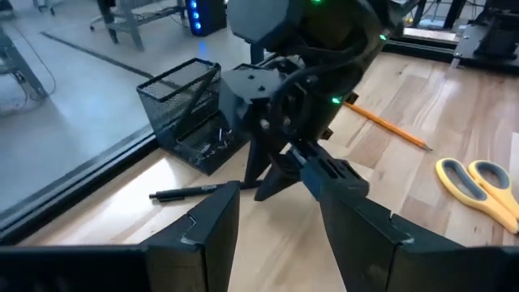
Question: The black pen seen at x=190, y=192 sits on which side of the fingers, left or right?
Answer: left

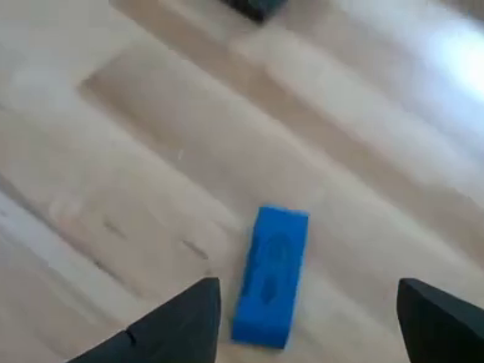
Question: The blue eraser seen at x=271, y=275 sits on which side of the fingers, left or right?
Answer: left

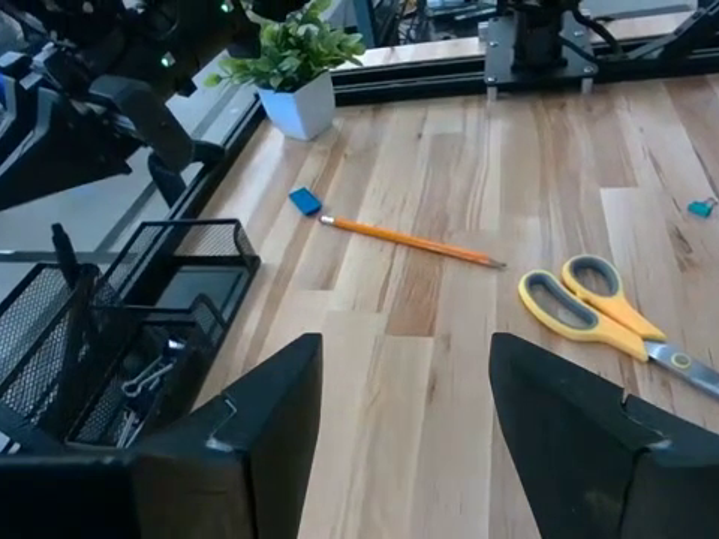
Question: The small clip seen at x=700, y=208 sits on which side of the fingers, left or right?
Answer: right

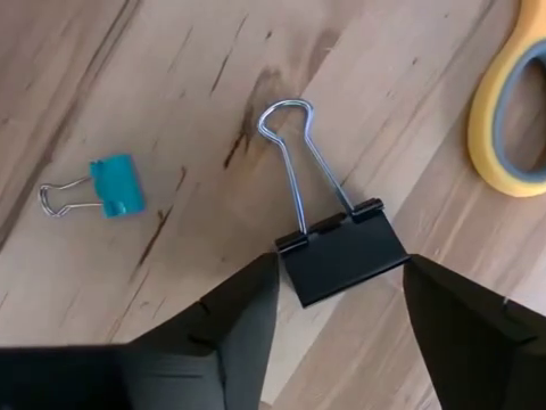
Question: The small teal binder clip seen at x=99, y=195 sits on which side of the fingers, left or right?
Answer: left

